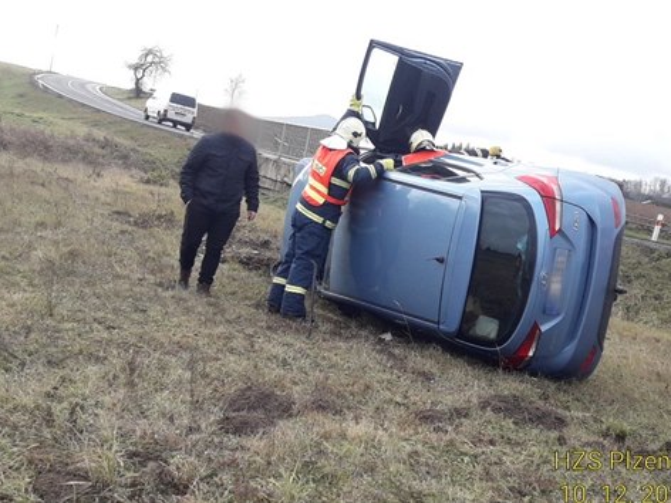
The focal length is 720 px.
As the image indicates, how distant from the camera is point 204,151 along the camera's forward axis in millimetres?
6021

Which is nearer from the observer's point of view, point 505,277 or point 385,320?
point 505,277

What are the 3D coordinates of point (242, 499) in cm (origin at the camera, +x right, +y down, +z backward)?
(-32, 86, -251)

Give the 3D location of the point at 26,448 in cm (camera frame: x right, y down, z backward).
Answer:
(-115, 73, -272)

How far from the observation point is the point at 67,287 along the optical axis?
5.37 metres

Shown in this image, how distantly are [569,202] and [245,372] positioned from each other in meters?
2.40

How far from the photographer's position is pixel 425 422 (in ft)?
11.7

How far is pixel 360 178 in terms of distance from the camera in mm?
5274

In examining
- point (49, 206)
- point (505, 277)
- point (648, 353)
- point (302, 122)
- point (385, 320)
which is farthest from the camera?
point (302, 122)

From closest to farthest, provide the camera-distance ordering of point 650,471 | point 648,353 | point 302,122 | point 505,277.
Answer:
1. point 650,471
2. point 505,277
3. point 648,353
4. point 302,122

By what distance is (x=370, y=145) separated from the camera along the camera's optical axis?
6.57 m

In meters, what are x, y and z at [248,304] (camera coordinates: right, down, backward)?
(-0.72, 0.44, -5.99)

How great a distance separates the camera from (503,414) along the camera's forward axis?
3.89 metres

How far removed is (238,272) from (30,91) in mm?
40396

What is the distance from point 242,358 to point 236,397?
0.73 m

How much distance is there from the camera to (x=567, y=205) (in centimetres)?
470

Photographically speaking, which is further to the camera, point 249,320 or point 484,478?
point 249,320

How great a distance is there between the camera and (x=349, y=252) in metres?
5.66

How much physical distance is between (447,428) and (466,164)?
8.70ft

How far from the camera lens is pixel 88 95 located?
49381mm

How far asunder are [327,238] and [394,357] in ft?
3.86

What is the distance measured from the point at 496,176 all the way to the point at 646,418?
6.29 ft

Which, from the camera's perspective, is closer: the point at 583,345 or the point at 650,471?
the point at 650,471
